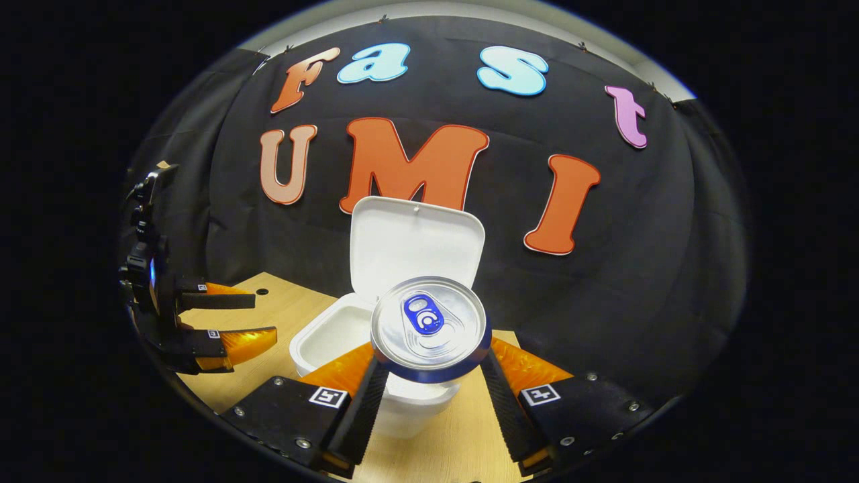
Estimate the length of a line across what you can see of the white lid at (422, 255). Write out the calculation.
Actual size ~ 19.3 cm
Edges: (350, 246), (479, 262)
Size in pixels = sqrt((479 - 350)**2 + (262 - 246)**2) = 130 px
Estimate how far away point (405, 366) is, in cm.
9.3
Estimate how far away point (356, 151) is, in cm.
46.9
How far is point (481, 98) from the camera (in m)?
0.377
